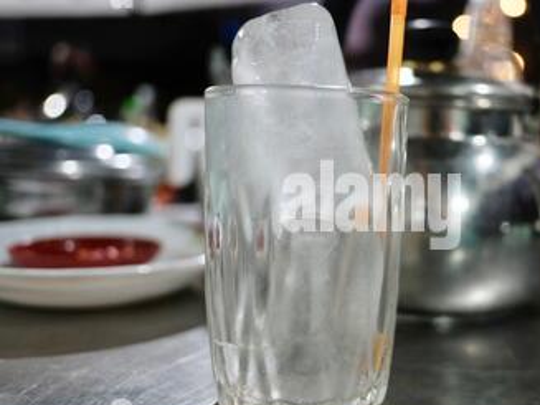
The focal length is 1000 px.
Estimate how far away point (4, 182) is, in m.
0.722
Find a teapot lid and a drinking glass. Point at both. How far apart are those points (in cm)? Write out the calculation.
Teapot lid: pixel (454, 90), depth: about 50.0 cm
Drinking glass: pixel (314, 270), depth: about 39.3 cm
Difference across the image: about 10.6 cm
Depth difference = 50.0 - 39.3 = 10.7 cm
Straight-line distance = sqrt(difference across the image^2 + depth difference^2) = sqrt(10.6^2 + 10.7^2) = 15.1 cm
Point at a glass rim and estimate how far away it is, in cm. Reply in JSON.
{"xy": [304, 90], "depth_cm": 38.1}
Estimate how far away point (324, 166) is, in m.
0.387
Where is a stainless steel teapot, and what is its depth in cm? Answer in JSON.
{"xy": [509, 192], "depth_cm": 50.7}
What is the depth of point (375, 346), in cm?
40.9
